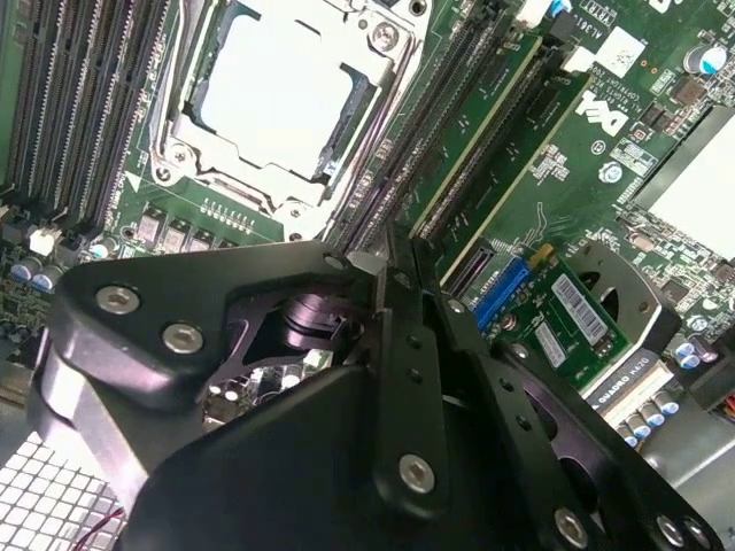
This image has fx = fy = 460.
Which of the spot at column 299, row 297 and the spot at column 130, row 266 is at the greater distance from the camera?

spot at column 299, row 297

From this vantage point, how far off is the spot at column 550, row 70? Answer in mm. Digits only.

146

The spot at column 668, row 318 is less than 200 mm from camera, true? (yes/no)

yes

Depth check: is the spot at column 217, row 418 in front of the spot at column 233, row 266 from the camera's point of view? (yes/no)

no

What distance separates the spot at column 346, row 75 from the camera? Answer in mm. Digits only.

150

